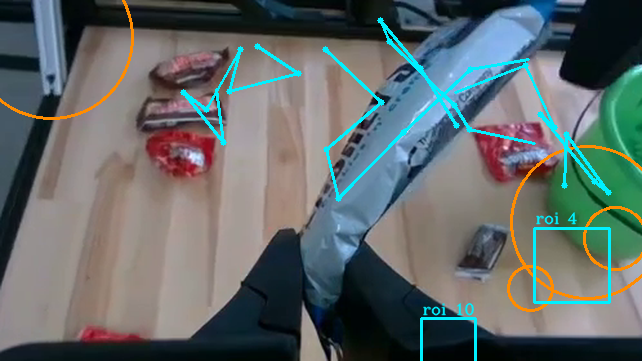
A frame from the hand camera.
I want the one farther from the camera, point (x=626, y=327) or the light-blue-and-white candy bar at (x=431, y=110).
Point (x=626, y=327).
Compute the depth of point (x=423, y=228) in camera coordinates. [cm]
Approx. 43.0 centimeters.
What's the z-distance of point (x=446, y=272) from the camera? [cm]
Approx. 41.0 centimeters.
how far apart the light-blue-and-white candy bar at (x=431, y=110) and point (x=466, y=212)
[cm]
Approx. 38.8 centimeters.
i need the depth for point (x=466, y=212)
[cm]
Approx. 44.6 centimeters.
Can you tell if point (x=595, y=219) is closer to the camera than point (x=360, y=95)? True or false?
True.
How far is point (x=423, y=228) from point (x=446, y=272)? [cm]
Approx. 4.7 centimeters.
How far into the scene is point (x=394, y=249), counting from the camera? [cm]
Approx. 41.4 centimeters.
